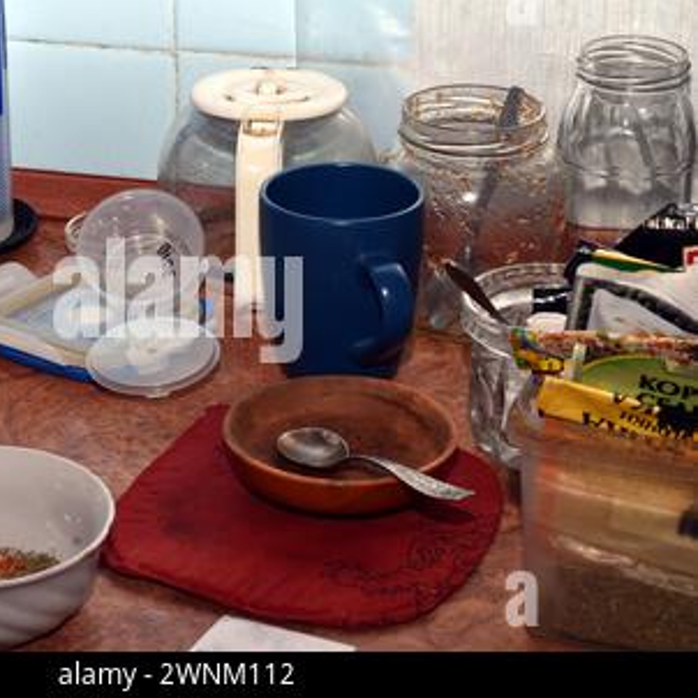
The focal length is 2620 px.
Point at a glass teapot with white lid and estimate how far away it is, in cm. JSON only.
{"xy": [255, 146], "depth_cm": 156.7}
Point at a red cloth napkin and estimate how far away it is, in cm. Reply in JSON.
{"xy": [294, 546], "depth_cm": 137.1}
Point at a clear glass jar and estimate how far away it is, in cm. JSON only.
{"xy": [472, 172], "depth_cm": 155.6}
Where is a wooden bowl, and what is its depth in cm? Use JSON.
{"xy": [357, 424], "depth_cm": 144.4}
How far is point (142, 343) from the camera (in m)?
1.56
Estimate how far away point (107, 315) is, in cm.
159.7
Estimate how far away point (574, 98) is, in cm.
158.7
